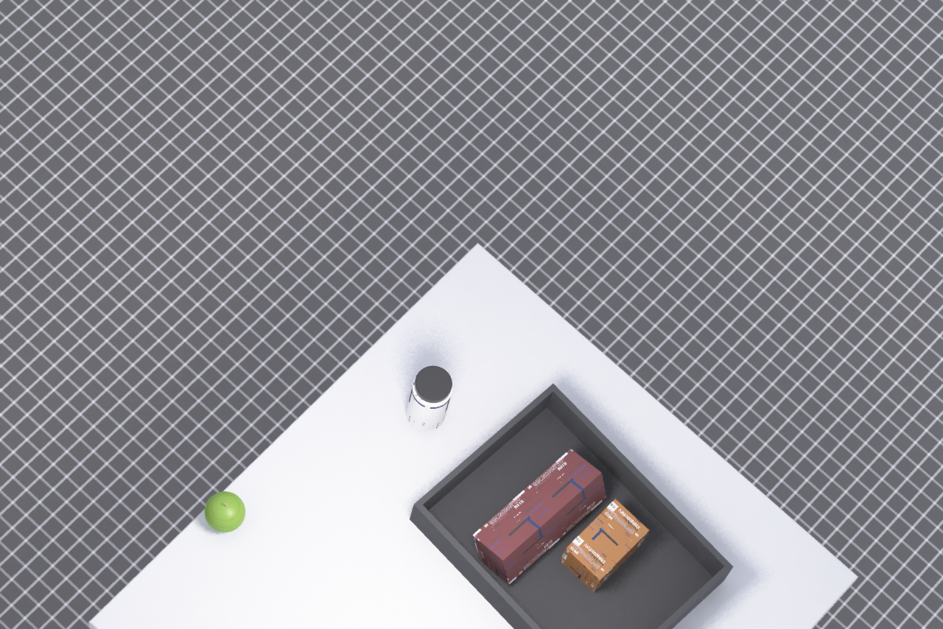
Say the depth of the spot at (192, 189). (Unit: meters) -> 5.34 m
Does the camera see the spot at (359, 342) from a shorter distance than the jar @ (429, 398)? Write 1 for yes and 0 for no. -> 0
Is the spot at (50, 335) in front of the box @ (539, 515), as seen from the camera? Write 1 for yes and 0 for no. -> 0
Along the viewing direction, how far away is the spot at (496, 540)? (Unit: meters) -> 4.27 m
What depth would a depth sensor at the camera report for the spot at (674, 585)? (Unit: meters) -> 4.36 m
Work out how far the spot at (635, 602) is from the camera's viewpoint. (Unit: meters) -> 4.34 m
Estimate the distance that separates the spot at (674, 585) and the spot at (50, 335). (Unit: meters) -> 1.44 m
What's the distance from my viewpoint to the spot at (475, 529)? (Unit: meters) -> 4.35 m
